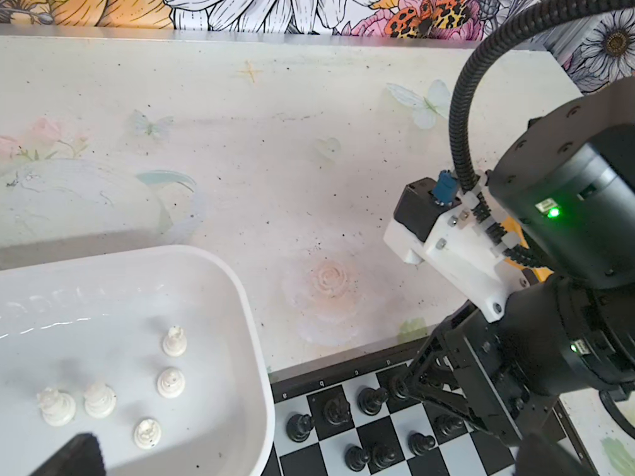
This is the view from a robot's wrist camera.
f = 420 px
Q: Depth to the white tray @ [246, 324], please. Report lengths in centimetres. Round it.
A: It's about 30 centimetres away.
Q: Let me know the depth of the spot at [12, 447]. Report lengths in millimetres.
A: Around 283 millimetres.
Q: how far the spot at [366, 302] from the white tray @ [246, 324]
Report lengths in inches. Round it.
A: approx 6 inches
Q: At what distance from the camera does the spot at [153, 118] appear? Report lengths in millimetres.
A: About 445 millimetres.
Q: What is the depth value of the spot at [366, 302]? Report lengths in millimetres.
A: 414 millimetres, roughly.
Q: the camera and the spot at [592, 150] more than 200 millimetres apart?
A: No.
